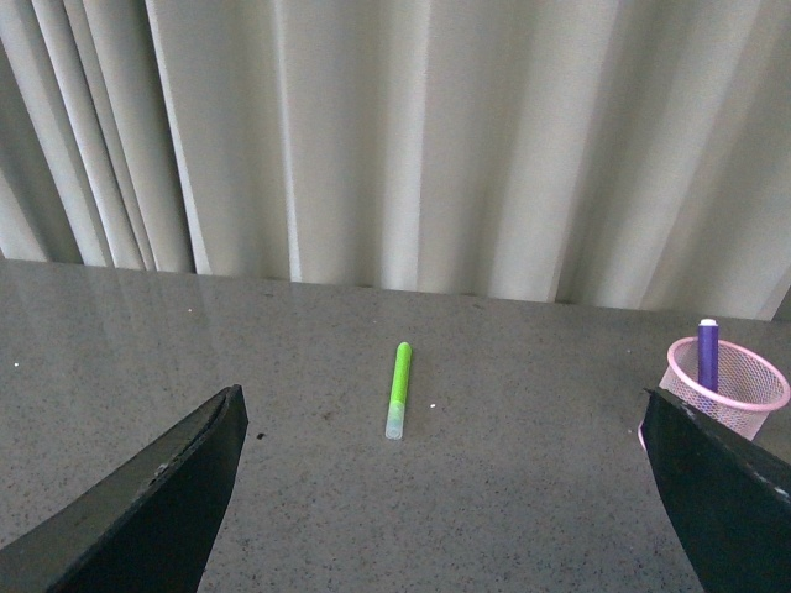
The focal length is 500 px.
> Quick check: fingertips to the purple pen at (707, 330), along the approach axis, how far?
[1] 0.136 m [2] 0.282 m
2
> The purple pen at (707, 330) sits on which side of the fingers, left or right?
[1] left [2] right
2
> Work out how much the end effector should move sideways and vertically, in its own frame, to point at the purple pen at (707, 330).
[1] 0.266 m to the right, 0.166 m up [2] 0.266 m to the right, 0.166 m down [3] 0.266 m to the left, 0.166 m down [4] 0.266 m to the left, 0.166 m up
2
